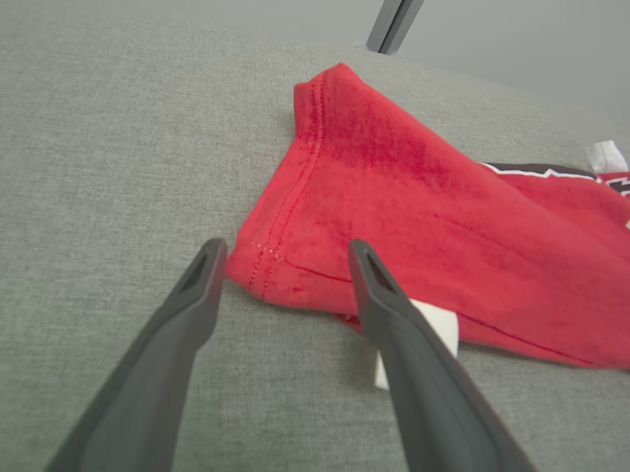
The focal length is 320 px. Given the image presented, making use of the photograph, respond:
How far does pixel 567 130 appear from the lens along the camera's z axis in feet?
1.014

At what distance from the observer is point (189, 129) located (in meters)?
0.173

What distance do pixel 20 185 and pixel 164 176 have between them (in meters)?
0.061

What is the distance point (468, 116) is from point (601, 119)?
23.3 centimetres

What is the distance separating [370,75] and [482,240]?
183 millimetres

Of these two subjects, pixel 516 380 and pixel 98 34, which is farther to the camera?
pixel 98 34

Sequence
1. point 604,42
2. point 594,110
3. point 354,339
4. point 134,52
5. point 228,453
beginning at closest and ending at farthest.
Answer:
point 228,453, point 354,339, point 134,52, point 594,110, point 604,42

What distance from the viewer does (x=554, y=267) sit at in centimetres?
15.1

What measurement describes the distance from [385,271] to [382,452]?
77 mm

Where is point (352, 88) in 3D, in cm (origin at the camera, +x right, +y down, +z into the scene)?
(1.9, -7.8, 16.8)

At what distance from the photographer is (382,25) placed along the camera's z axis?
0.544 meters

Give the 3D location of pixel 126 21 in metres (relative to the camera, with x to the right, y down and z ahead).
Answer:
(-0.145, -0.166, 0.229)

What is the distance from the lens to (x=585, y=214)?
19.2 cm

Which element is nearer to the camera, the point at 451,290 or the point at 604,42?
the point at 451,290

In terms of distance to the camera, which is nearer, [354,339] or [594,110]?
[354,339]

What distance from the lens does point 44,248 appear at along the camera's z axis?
120 mm

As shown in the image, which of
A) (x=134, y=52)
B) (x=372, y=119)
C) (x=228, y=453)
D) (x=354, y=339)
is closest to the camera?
(x=228, y=453)

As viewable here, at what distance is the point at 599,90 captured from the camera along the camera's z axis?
672 millimetres

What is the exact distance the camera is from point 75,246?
0.406 ft

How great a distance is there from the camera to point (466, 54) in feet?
1.956

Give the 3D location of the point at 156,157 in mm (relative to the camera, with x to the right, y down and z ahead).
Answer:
(-81, -40, 157)

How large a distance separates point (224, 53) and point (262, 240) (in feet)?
0.574
